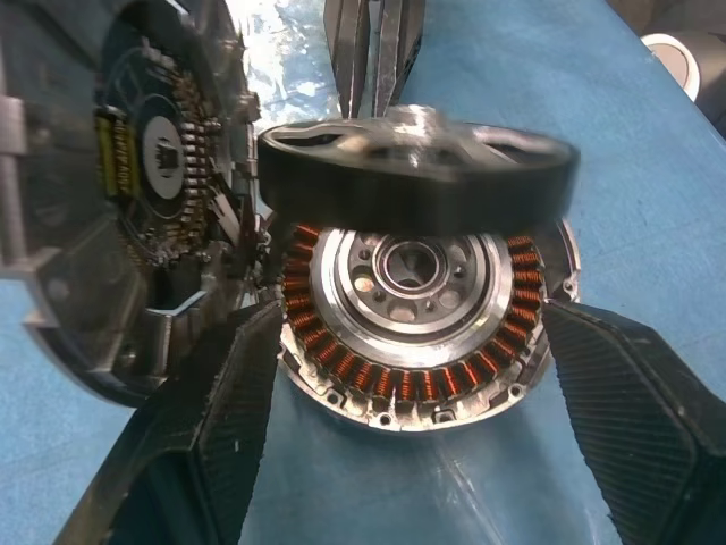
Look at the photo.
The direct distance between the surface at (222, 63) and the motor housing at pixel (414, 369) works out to 9.2 centimeters.
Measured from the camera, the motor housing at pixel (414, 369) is 12.6 centimeters away.
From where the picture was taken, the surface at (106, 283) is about 6.6 centimeters away.
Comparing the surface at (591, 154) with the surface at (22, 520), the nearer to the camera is the surface at (22, 520).
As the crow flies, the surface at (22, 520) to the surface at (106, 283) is 12.2 centimeters.
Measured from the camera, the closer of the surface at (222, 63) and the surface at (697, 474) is the surface at (697, 474).
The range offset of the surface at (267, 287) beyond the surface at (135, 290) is 6.3 centimeters.
